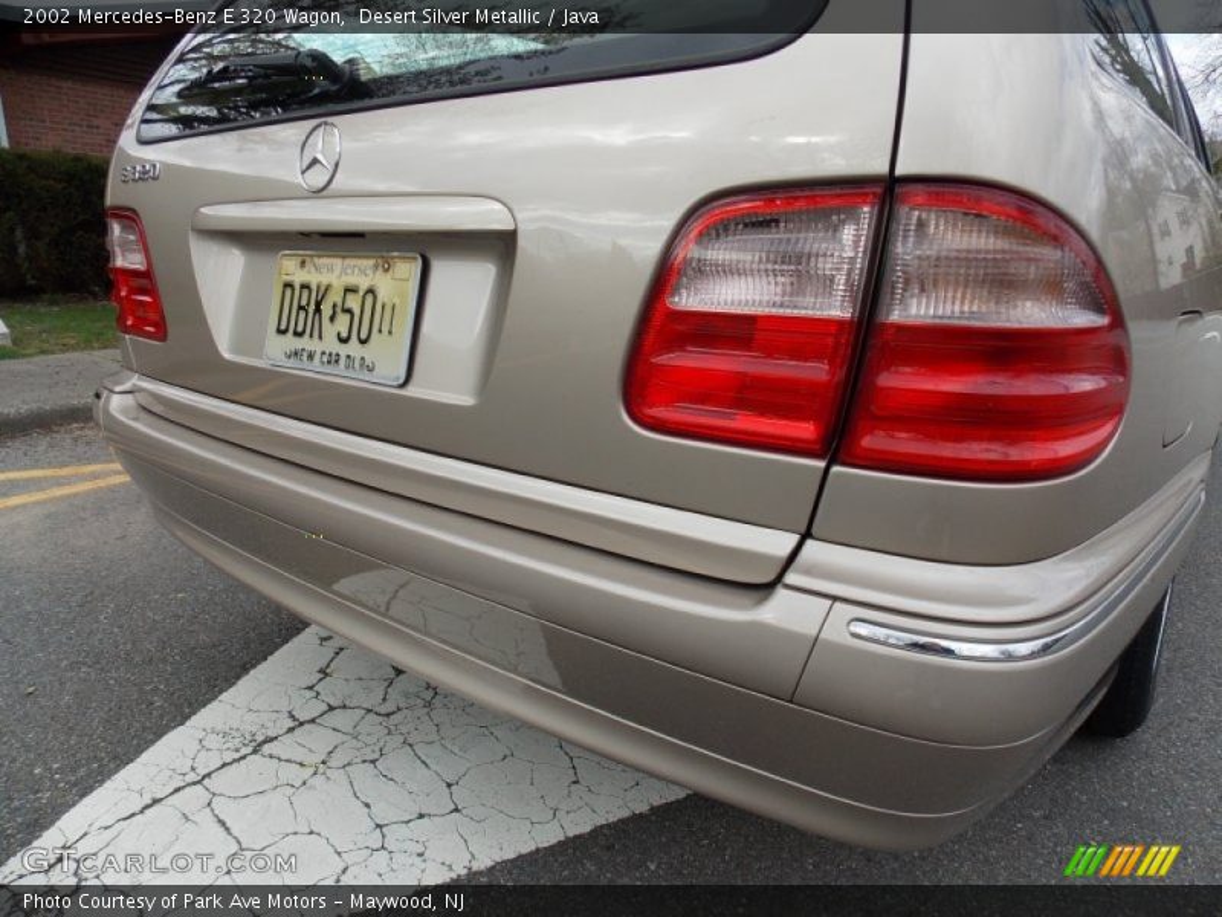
[request] What's nearer the camera in this picture, the new jersey license plate at column 344, row 315 or the rear tailgate?
[reply] the rear tailgate
[request] What's the distance to the rear bumper from the camera position?
[reply] approximately 1.3 m
[request] If I'm looking through this camera, how far away is the rear wiper?
[reply] approximately 1.7 m
[request] distance the rear bumper at column 663, row 638 and the rear tailgate at column 507, row 254
[reply] approximately 0.6 m
